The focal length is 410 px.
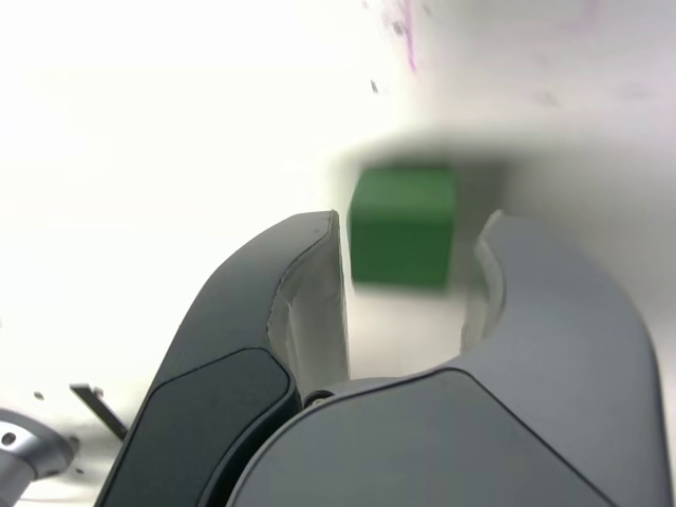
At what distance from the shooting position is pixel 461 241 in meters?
0.21

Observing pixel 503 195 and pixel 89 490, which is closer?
pixel 503 195

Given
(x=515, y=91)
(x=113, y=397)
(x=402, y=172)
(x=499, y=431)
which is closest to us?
(x=499, y=431)

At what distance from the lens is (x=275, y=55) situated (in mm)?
167

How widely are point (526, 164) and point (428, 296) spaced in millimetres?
87

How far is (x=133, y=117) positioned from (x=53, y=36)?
0.140ft

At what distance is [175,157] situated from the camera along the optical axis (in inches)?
7.91

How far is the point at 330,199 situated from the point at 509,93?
90mm

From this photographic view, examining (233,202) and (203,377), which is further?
(233,202)

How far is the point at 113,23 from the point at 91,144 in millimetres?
61

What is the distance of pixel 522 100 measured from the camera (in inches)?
6.48

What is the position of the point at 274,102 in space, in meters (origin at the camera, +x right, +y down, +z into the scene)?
(-0.026, -0.066, 0.179)

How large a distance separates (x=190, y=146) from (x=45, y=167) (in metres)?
0.09

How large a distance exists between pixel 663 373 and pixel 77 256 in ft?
1.17

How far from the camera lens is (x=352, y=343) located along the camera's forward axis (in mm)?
260

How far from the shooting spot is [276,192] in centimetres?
20.5

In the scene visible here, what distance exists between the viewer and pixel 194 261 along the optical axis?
23.8 centimetres

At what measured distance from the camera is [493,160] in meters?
0.18

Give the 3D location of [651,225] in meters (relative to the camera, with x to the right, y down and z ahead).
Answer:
(0.145, -0.013, 0.188)

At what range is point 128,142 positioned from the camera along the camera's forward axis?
0.654 feet

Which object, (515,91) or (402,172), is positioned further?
(402,172)

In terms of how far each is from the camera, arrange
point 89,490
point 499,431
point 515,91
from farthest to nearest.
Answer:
point 89,490 > point 515,91 > point 499,431

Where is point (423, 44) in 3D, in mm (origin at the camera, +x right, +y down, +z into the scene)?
(34, -81, 158)
